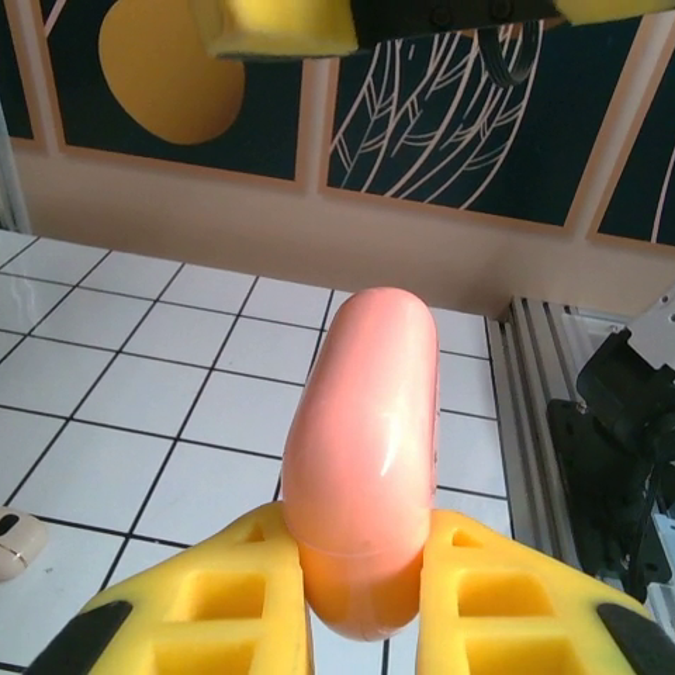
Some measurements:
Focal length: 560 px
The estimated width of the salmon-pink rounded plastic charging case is 2.1 centimetres.
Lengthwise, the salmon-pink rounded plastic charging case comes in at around 5.5 centimetres.
